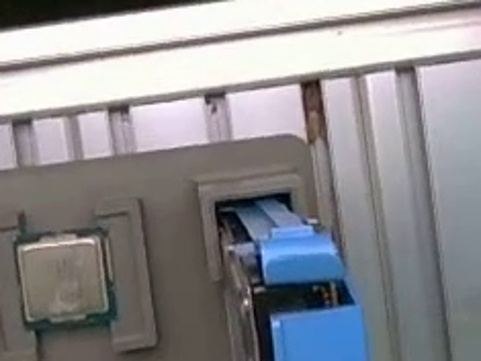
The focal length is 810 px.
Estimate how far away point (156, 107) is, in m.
0.333
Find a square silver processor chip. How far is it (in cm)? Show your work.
Position in the image: (60, 269)
Endpoints: (20, 284), (107, 274)
Apparent span = √((107 − 20)² + (284 − 274)²) = 88 px
Actual span ≈ 3.4 cm
Depth = focal length × actual span ÷ apparent span = 810 × 3.4 ÷ 88 = 31.3 cm
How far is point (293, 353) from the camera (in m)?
0.176
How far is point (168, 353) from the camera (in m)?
0.327
